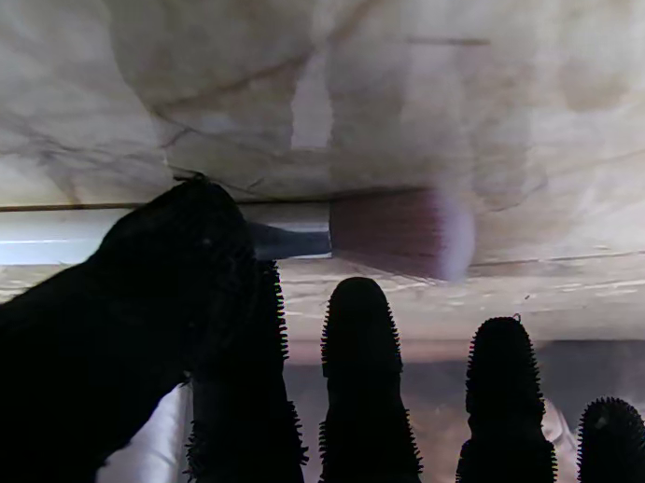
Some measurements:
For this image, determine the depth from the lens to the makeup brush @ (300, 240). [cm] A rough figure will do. It's roughly 11 cm from the lens.
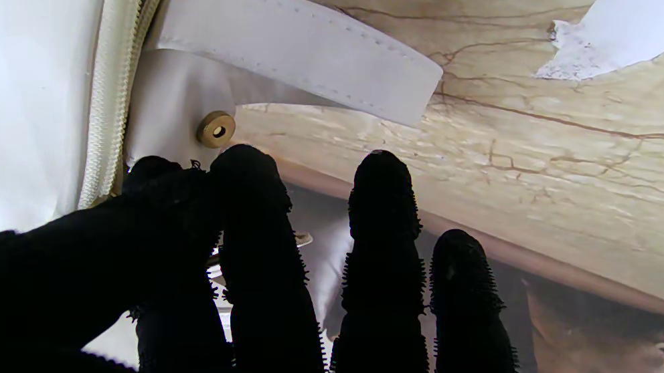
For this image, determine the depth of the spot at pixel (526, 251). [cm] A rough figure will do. It's roughly 51 cm from the lens.
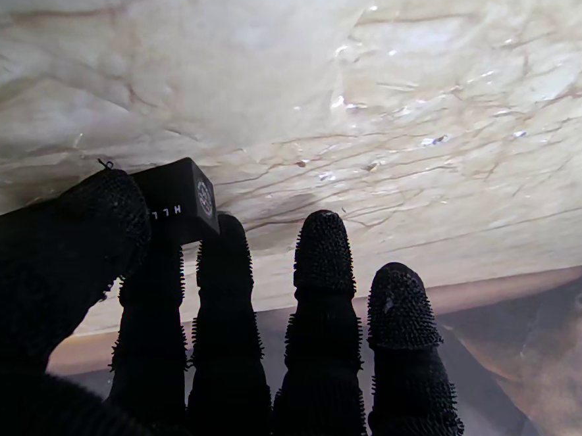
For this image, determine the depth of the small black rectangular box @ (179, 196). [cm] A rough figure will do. It's roughly 10 cm from the lens.
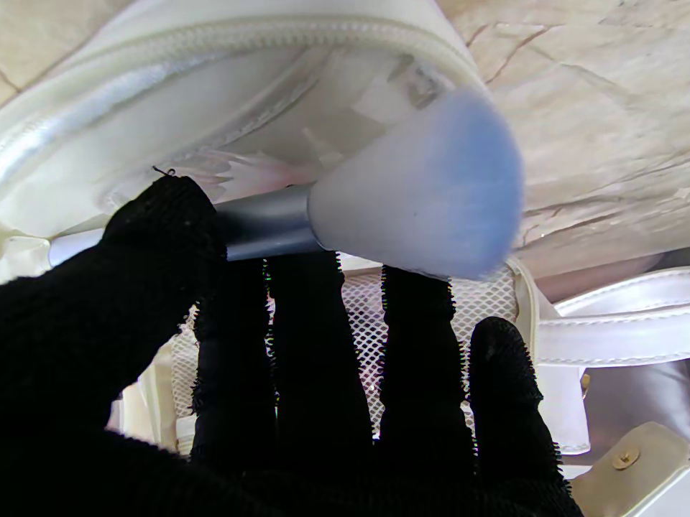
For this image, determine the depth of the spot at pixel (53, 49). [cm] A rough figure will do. It's roughly 7 cm from the lens.
